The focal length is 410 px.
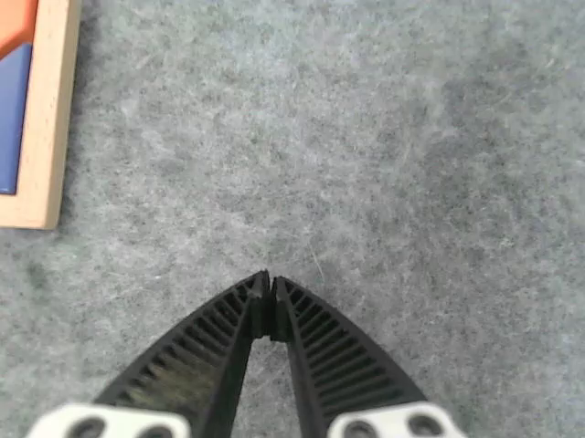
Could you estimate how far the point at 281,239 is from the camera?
0.139m

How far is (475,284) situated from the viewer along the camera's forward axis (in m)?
0.142

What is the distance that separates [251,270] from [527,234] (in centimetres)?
9.7

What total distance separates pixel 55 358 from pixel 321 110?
0.388 feet

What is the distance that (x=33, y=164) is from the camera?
12.7 cm

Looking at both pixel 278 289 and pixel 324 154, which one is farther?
pixel 324 154

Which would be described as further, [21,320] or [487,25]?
[487,25]

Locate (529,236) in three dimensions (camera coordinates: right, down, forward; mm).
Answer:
(84, 8, 145)

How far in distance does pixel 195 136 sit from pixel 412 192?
0.077m

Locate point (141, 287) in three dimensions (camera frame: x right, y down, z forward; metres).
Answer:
(-0.047, 0.024, 0.134)

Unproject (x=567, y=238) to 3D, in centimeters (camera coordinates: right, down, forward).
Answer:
(9.8, 0.9, 14.6)

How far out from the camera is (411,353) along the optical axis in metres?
0.137

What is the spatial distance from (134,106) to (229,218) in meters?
0.050

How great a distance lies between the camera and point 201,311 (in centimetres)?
10.6

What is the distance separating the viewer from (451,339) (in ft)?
0.456

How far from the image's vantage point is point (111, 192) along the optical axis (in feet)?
0.448

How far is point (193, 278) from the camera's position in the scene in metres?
0.135

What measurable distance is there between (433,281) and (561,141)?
7.0cm

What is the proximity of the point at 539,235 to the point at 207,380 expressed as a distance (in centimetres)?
12.4

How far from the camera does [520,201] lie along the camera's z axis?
147 mm

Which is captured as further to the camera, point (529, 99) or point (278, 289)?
point (529, 99)
